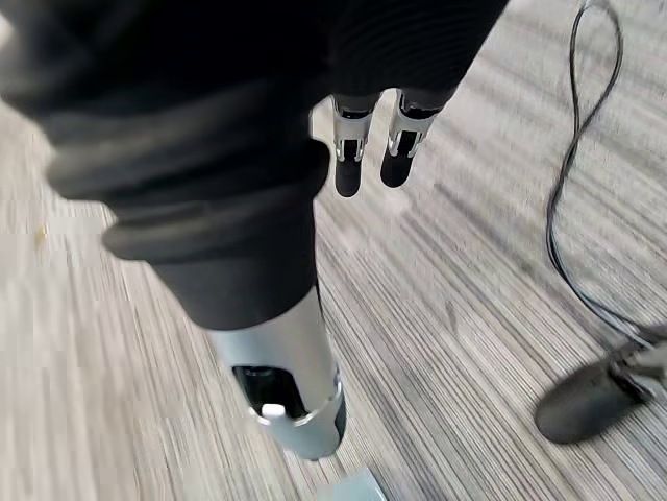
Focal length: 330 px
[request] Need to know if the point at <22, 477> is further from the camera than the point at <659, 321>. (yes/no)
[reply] Yes.
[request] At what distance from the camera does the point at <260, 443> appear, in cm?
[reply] Roughly 56.6cm.
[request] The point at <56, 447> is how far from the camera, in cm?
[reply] Roughly 89.1cm.
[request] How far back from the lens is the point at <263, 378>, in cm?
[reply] Roughly 6.4cm.
